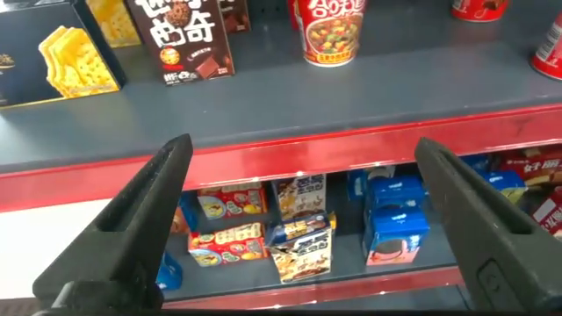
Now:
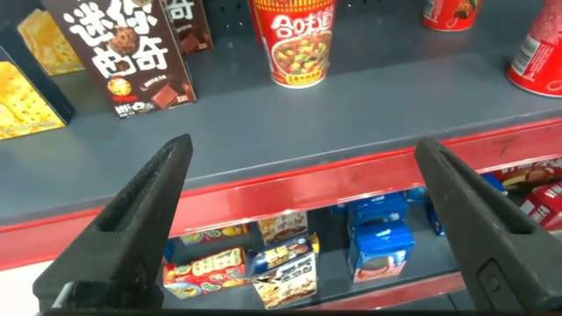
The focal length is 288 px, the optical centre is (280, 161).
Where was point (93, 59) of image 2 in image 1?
[151, 29]
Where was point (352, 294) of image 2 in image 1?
[362, 276]
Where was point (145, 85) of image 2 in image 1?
[191, 56]
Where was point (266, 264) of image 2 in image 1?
[285, 236]
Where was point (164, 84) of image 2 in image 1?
[208, 56]
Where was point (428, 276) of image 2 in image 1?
[441, 266]
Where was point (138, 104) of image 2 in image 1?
[183, 74]
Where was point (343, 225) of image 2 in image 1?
[360, 210]
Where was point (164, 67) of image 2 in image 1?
[210, 40]
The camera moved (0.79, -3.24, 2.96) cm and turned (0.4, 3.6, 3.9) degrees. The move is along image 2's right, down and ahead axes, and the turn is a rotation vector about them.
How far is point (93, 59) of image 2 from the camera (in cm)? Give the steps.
Match in image 1: (151, 29)
Lens distortion: small
With the camera's turn undone = (151, 29) rotated by (-0.4, -3.6, -3.9) degrees = (120, 37)
Parallax in x = 120 − 93 = 27 px
Pixels from centre = 120 − 280 = -160 px
Depth = (focal length × move right − pixels from centre × move ahead) ÷ parallax = (288 × 0.79 − (-160) × 2.96) ÷ 27 = (227.52 − (-473.6)) ÷ 27 = 701.12 ÷ 27 = 26.0 cm
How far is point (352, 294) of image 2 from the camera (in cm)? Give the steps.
Match in image 1: (362, 276)
Lens distortion: small
With the camera's turn undone = (362, 276) rotated by (-0.4, -3.6, -3.9) degrees = (351, 271)
Parallax in y = 271 − 294 = -23 px
Pixels from centre = 271 − 161 = 110 px
Depth = (focal length × move down − pixels from centre × move ahead) ÷ parallax = (288 × (-3.24) − 110 × 2.96) ÷ (-23) = (-933.12 − 325.6) ÷ (-23) = -1258.72 ÷ (-23) = 54.7 cm
